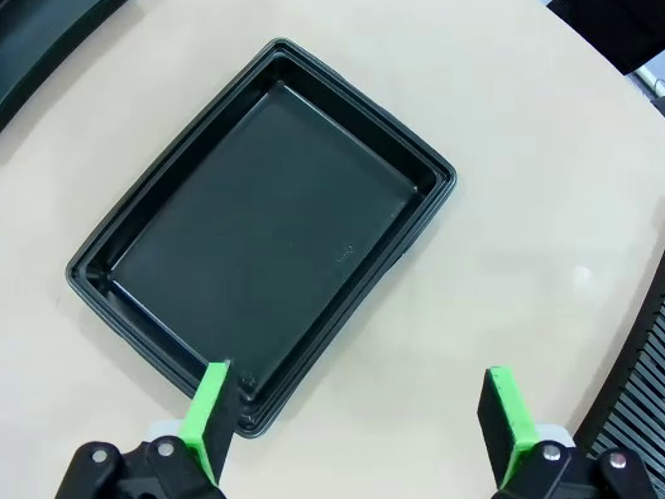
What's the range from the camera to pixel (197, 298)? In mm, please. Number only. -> 254
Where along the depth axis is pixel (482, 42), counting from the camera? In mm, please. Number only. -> 305
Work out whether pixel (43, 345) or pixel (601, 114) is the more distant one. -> pixel (601, 114)
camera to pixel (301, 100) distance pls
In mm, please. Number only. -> 279
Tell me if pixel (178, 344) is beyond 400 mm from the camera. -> No
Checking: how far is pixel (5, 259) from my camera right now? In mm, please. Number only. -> 244
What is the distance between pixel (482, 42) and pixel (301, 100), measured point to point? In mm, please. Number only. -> 149
